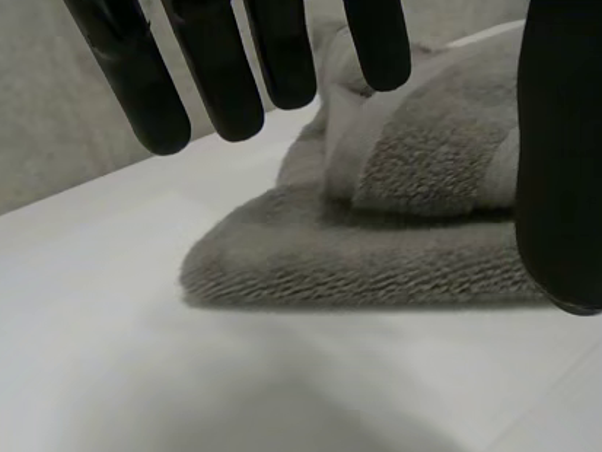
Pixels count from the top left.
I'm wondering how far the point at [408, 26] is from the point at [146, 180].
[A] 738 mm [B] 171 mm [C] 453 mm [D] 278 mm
C
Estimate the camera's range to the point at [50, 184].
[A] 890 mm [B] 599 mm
B
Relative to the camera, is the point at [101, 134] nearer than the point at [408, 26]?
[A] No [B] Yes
B
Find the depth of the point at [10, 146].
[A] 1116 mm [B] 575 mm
B
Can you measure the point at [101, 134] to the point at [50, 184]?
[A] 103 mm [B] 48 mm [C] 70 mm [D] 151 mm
C
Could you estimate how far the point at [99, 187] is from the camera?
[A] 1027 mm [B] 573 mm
B
